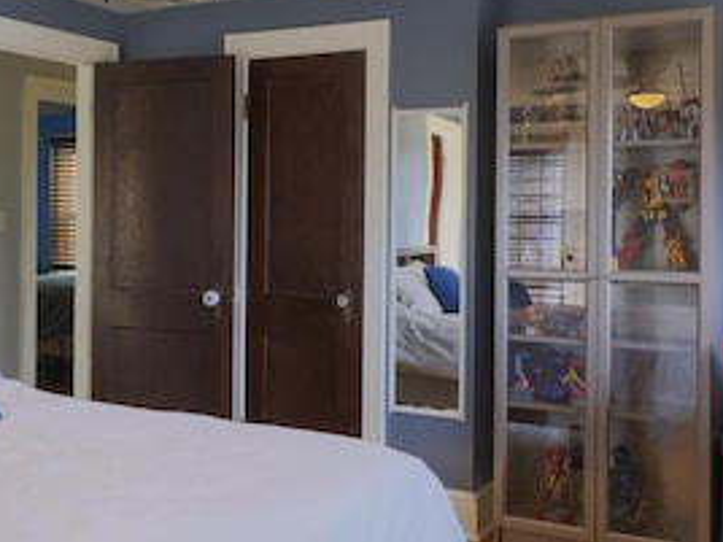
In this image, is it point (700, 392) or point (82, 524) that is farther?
point (700, 392)

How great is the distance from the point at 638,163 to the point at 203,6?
2216 mm

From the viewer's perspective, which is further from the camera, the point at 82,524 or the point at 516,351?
the point at 516,351

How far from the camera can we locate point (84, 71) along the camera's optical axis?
447 cm

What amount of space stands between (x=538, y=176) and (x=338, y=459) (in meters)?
1.77

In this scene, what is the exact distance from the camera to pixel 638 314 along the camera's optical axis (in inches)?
139

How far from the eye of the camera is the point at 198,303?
165 inches

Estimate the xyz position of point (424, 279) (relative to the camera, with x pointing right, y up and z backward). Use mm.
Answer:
(273, -31, -3874)

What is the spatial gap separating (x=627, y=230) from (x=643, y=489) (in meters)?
1.01

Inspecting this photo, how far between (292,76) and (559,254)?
57.9 inches

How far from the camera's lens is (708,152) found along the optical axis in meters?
3.28

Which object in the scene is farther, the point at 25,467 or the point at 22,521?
the point at 25,467

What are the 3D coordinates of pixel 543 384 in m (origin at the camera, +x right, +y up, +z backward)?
(0.75, -0.46, -3.70)

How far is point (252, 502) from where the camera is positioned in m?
1.94

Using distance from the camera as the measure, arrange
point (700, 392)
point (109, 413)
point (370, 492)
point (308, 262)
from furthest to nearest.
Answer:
point (308, 262) > point (700, 392) > point (109, 413) > point (370, 492)

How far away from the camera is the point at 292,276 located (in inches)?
162

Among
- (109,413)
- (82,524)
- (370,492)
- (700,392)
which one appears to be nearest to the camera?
(82,524)

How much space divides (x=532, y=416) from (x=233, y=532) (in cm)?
217

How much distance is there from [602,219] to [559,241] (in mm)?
210

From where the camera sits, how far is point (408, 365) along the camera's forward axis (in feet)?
12.9

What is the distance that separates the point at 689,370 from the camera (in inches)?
134

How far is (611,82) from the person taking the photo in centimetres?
342

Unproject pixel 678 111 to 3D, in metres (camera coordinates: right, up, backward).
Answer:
(1.20, 0.61, -3.39)
